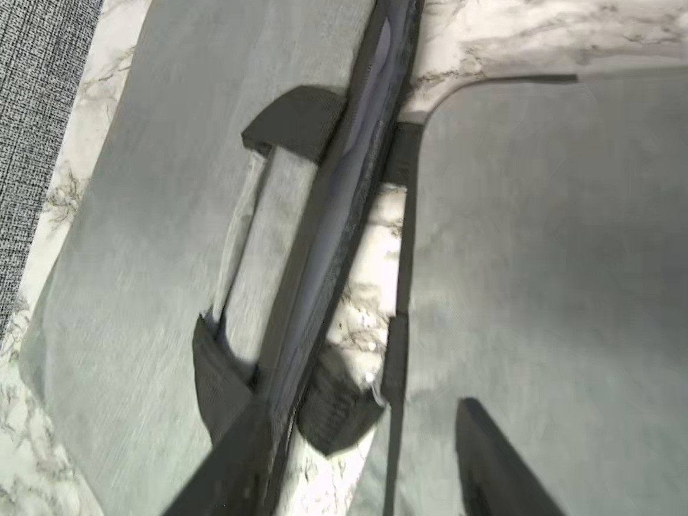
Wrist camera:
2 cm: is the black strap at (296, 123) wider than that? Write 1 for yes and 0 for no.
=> 1
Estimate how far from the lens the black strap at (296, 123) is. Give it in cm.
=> 21.2 cm
